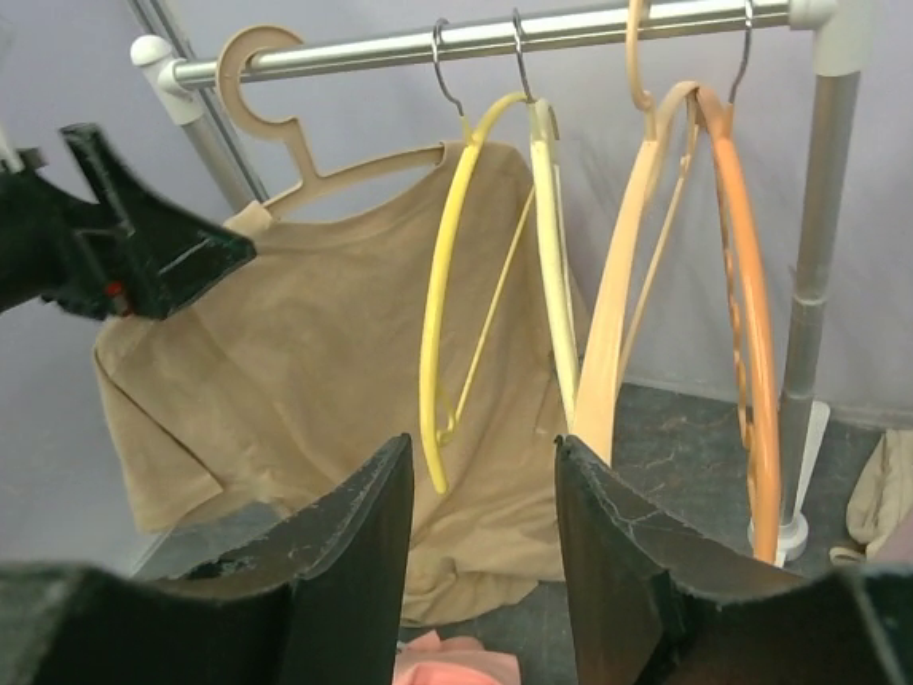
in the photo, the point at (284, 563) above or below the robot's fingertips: Below.
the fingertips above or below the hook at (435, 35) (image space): Below.
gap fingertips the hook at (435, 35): 0.32 metres.
